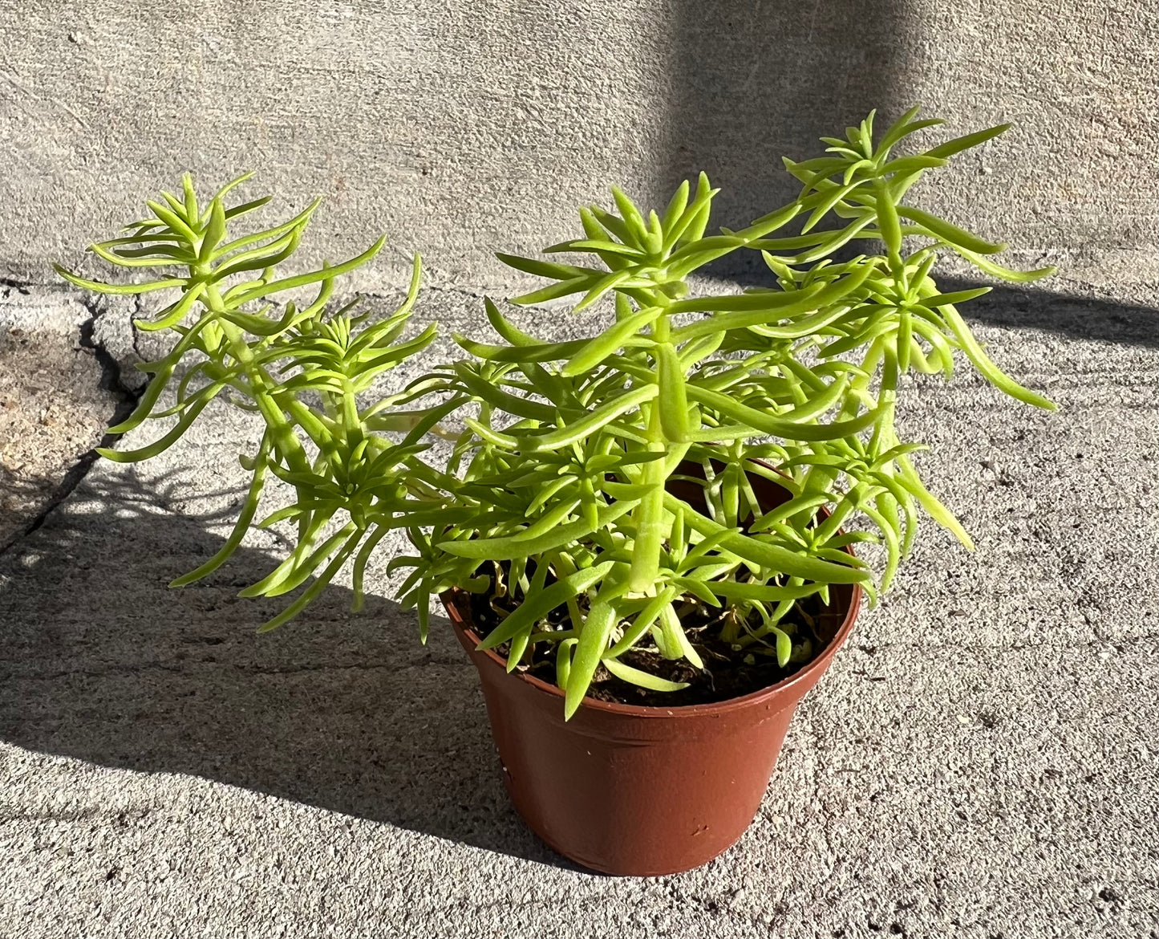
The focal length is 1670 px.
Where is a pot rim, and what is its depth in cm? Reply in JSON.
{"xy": [655, 709], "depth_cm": 29.3}
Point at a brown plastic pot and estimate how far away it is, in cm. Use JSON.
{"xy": [643, 754], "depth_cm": 30.4}
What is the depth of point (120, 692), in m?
0.37
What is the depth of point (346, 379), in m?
0.30
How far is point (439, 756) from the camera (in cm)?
36.0
